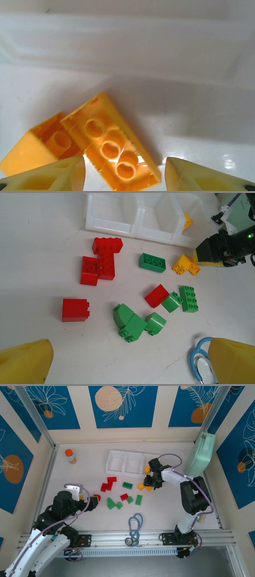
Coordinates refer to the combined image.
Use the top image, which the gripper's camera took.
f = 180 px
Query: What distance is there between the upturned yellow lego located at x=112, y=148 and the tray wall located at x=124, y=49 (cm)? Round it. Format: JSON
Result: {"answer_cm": 6}
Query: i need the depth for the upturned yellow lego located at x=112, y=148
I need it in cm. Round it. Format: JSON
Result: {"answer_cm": 11}
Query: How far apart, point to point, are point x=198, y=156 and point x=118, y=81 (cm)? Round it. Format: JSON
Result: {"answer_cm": 7}
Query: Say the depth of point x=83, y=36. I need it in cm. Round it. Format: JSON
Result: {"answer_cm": 11}
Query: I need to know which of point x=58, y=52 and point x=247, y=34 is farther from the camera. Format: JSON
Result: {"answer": "point x=58, y=52"}
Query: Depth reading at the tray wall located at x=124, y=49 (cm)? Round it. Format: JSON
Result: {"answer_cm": 10}
